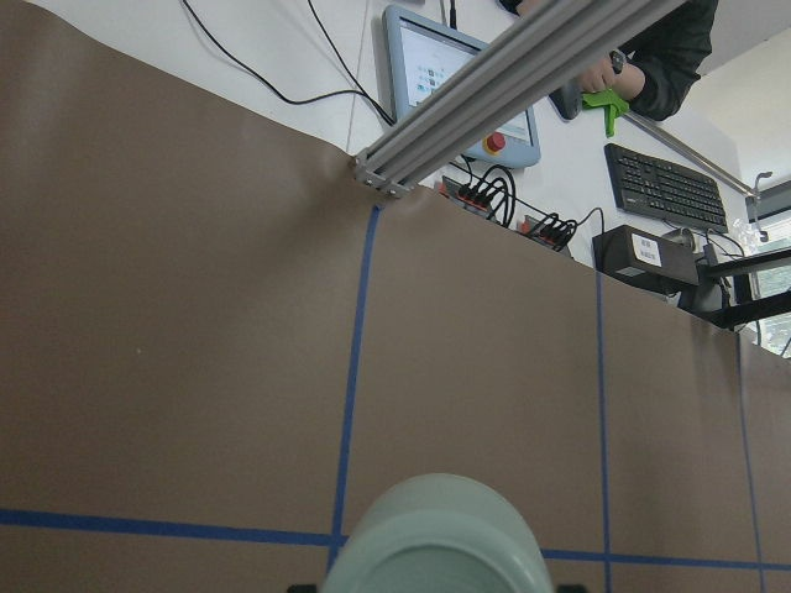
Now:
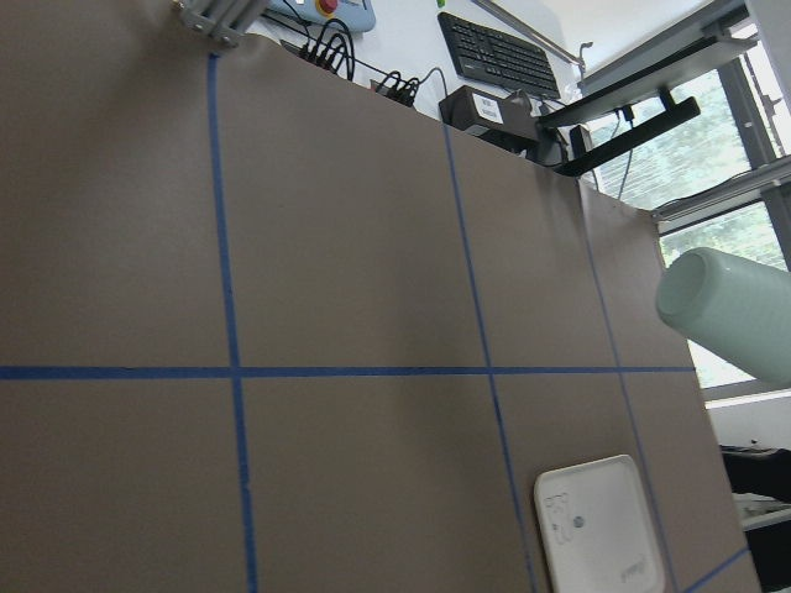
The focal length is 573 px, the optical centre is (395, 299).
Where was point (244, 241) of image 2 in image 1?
[373, 396]
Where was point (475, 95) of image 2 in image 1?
[634, 236]
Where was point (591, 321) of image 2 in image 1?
[735, 506]
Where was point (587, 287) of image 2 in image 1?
[735, 463]
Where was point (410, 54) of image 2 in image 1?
[571, 188]
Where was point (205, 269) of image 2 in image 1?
[332, 425]
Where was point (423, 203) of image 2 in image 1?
[561, 359]
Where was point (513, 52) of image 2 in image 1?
[681, 184]
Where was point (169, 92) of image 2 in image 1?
[332, 243]
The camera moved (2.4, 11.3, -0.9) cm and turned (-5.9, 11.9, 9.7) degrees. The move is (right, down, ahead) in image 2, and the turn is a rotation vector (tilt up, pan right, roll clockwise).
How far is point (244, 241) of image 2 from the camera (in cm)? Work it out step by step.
In image 1: (373, 396)
Lens distortion: small
Without the rotation = (373, 396) rotated by (5.9, -11.9, -9.7) degrees = (265, 351)
Shift in y = 351 - 241 = 110 px
Pixels from centre = 351 - 299 = 52 px
Depth = (focal length * move down - pixels from centre * move ahead) / shift = (573 * 11.3 - 52 * (-0.9)) / 110 = (6474.9 - (-46.8)) / 110 = 6521.7 / 110 = 59.3 cm
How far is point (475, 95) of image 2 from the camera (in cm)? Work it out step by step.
In image 1: (634, 236)
Lens distortion: small
Without the rotation = (634, 236) rotated by (5.9, -11.9, -9.7) degrees = (489, 153)
Shift in y = 153 - 95 = 58 px
Pixels from centre = 153 - 299 = -146 px
Depth = (focal length * move down - pixels from centre * move ahead) / shift = (573 * 11.3 - (-146) * (-0.9)) / 58 = (6474.9 - 131.4) / 58 = 6343.5 / 58 = 109.4 cm
